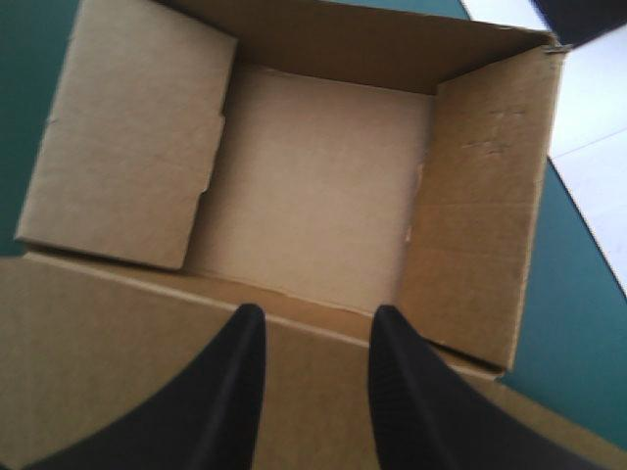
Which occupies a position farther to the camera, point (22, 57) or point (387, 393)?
point (22, 57)

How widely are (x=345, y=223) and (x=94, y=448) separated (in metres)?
0.302

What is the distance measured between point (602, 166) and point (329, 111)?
20.2cm

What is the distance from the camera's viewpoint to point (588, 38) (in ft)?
1.209

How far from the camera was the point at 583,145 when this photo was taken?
1.170 feet

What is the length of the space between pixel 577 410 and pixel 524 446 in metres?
0.313

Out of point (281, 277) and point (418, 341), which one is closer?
point (418, 341)

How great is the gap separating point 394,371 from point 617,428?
12.25 inches

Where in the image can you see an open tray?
[480,216]

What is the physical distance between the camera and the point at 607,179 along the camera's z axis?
0.350 m

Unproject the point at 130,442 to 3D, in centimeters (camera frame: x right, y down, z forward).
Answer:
(-2.4, 3.0, 6.4)

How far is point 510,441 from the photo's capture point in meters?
0.067

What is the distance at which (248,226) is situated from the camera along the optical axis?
369mm

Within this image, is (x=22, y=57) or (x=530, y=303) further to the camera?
(x=22, y=57)

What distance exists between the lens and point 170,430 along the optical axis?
0.068m

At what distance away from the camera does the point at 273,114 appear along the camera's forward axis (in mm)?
381

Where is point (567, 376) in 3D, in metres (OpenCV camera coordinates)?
(0.171, 0.110, 0.327)

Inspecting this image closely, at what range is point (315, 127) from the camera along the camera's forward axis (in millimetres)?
375
